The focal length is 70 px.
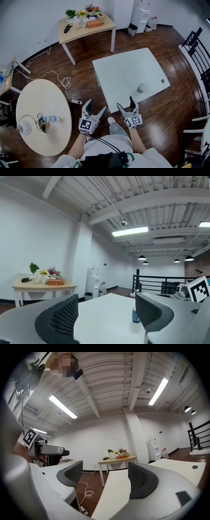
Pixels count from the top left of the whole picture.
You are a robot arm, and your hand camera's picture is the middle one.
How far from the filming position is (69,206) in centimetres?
193.1

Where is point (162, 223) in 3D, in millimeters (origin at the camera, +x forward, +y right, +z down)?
(2302, 2361, -1476)

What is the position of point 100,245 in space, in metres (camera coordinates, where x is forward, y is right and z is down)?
(3.573, -0.231, -0.698)

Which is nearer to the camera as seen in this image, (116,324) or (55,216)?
(116,324)

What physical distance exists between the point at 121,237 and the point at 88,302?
385.6 cm

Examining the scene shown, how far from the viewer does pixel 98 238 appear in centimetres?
345.6

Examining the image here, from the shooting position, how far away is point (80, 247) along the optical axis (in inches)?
90.54

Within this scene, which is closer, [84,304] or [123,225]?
[84,304]

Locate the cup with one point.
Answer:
(135, 315)

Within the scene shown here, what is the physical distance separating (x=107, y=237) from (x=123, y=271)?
3619mm

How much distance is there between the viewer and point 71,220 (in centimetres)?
217.4

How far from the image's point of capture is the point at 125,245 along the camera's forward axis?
220.47 inches

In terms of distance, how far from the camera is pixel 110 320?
0.42 meters

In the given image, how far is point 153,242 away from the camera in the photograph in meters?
3.59

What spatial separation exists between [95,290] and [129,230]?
2.46m

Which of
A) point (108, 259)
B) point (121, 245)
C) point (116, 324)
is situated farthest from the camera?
point (121, 245)

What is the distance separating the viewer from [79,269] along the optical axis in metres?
2.26

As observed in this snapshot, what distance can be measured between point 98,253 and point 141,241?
9.946ft
